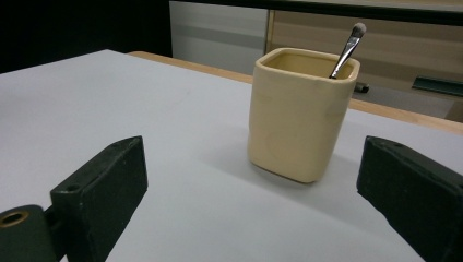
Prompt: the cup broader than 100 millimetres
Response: No.

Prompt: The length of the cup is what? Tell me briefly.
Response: Around 128 millimetres, longest side.

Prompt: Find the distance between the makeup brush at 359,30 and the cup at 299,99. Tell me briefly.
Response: Around 97 millimetres.

